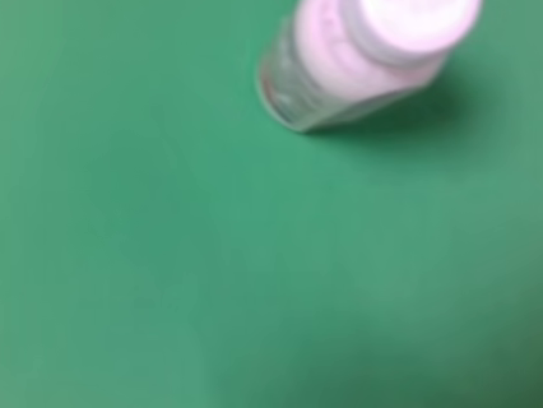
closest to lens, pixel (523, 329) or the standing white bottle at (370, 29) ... The standing white bottle at (370, 29).
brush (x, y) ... Not in frame.
